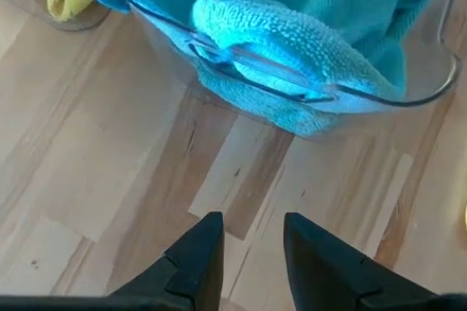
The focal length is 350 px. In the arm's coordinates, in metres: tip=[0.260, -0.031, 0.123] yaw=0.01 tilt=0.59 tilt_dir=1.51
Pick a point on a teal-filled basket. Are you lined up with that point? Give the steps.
Teal-filled basket: at (415, 88)
Where the gripper would land: (233, 243)
Offset right in the picture ≈ 0.142 m
Offset up in the picture ≈ 0.117 m
Picture right, in the arm's axes = (cos(yaw), sin(yaw)) = (cos(0.01), sin(0.01)) = (1.000, 0.010)
Picture up, in the arm's axes = (-sin(yaw), cos(yaw)) = (-0.010, 1.000)
Move = offset right × picture right + offset up × picture up = 0.142 × (1.000, 0.010) + 0.117 × (-0.010, 1.000) = (0.141, 0.118) m
Target = tip + move = (0.260, -0.031) + (0.141, 0.118) = (0.401, 0.087) m
Length of the move = √(0.141² + 0.118²) = 0.184 m
Lined up (within 0.02 m)? 0.184 ≥ 0.02, so no
